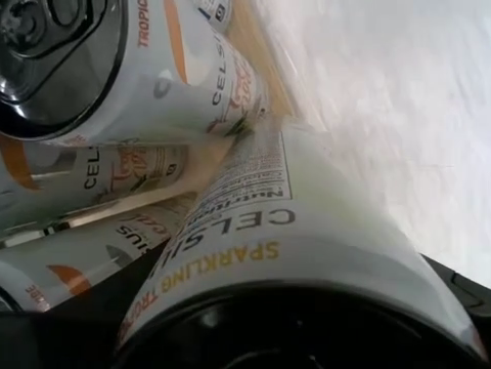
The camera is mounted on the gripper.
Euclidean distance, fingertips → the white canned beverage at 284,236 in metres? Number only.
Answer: 0.051
